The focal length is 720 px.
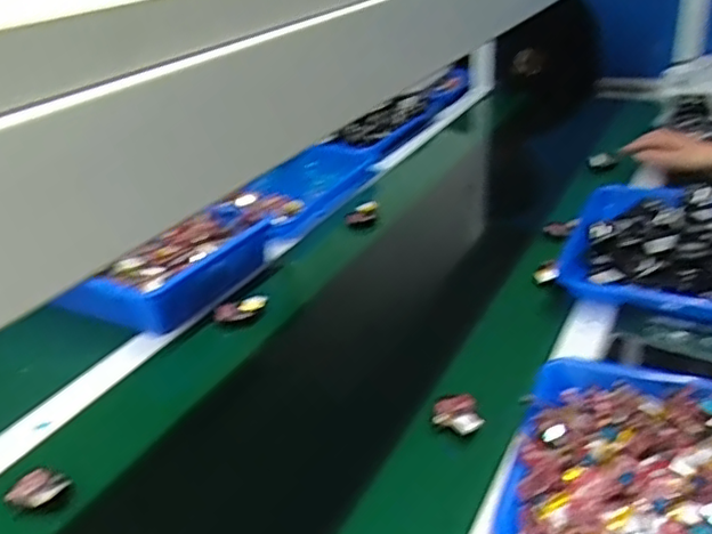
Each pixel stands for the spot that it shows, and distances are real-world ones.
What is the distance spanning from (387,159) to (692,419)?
0.823 metres

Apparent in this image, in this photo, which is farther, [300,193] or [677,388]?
[300,193]

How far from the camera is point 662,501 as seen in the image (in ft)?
1.708

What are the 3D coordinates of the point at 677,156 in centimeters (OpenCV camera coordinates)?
(47.9, -16.4, 107.7)

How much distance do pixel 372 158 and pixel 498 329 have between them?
0.532 meters

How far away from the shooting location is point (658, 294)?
2.519ft

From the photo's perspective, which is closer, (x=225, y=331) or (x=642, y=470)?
(x=642, y=470)

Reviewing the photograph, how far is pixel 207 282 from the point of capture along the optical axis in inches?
33.13

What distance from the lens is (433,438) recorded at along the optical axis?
2.082 feet

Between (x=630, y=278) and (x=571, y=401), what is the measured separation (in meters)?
0.213

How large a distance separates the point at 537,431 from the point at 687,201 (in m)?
0.538

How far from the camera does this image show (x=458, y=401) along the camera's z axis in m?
0.662

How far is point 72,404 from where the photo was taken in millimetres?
724

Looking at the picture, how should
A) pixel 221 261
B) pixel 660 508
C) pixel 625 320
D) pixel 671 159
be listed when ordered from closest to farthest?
pixel 660 508 < pixel 625 320 < pixel 221 261 < pixel 671 159

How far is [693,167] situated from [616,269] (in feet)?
1.230

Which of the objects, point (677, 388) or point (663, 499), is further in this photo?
point (677, 388)

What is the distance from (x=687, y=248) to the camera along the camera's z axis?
0.822 m

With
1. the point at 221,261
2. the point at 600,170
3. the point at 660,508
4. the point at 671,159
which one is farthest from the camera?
the point at 600,170

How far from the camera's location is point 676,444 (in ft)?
1.919

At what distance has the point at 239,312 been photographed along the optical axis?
850 mm

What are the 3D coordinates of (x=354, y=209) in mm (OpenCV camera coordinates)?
(-3, -85, 1063)

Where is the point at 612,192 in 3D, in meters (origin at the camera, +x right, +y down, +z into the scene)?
(0.363, -0.106, 1.024)

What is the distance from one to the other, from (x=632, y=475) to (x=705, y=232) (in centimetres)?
45.3
